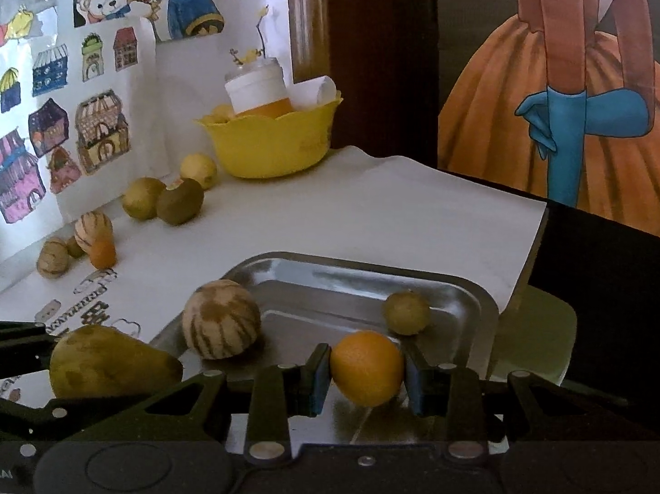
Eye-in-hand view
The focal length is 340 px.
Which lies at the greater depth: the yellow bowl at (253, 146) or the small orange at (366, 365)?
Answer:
It would be the yellow bowl.
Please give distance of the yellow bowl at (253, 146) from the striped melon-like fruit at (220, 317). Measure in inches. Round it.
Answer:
It's about 11 inches.
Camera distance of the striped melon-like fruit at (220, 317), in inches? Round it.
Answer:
Somewhere near 7 inches.
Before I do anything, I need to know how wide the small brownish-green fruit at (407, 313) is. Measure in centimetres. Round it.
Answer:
It measures about 3 centimetres.
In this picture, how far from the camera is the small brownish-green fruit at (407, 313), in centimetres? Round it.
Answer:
The small brownish-green fruit at (407, 313) sits about 19 centimetres away.
